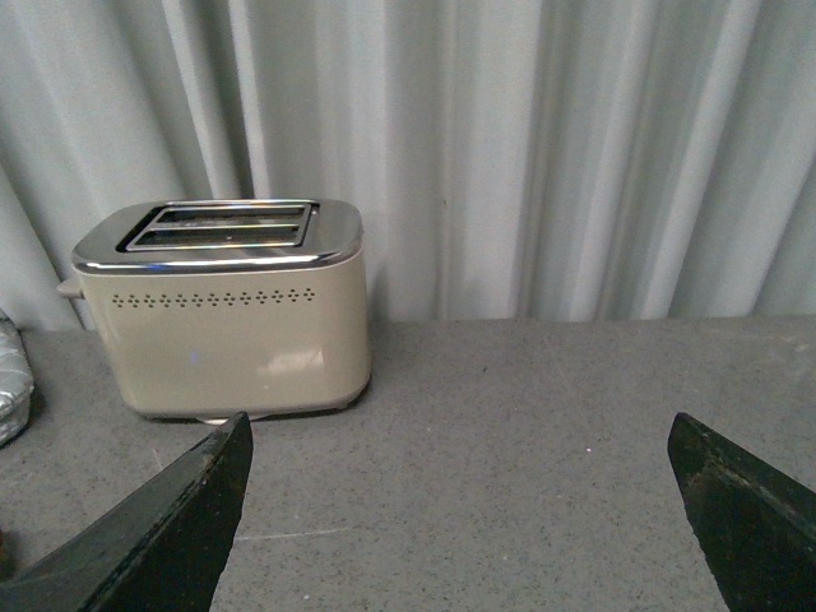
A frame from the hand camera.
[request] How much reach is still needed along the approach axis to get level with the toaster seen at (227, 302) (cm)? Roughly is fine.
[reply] around 30 cm
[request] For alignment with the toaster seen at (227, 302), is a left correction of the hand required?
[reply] yes
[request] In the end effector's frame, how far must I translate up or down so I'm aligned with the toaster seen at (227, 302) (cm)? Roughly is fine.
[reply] down by 14 cm
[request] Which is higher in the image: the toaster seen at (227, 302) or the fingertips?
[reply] the toaster seen at (227, 302)
